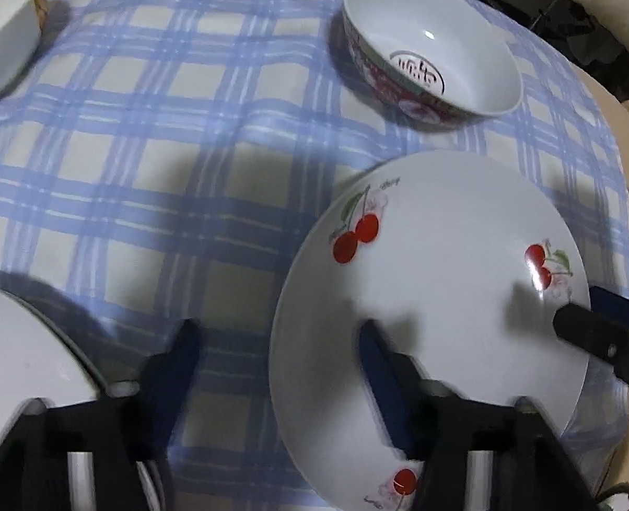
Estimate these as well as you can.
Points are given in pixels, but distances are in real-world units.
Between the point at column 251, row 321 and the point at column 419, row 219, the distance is 0.097 m.
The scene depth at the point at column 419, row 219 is 0.159 m.
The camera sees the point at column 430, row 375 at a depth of 0.148 m.
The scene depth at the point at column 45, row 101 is 0.127 m.
